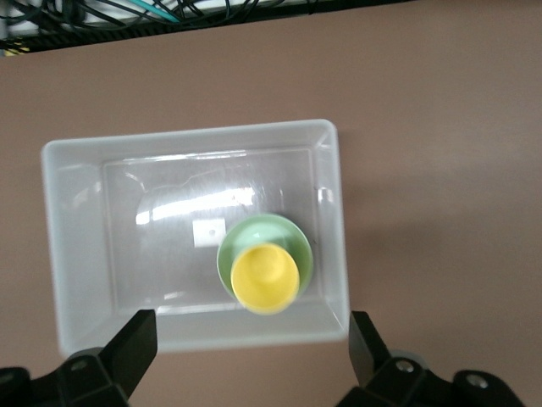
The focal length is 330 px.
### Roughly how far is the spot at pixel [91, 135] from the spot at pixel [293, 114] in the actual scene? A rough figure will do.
0.28 m.

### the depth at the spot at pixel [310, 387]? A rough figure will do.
0.45 m.

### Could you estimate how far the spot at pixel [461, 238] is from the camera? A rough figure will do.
0.45 m.

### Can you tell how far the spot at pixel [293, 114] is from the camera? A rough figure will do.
0.45 m.

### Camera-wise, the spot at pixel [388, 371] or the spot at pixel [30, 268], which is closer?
The spot at pixel [388, 371].

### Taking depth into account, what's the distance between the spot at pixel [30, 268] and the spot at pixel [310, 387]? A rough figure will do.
0.42 m.

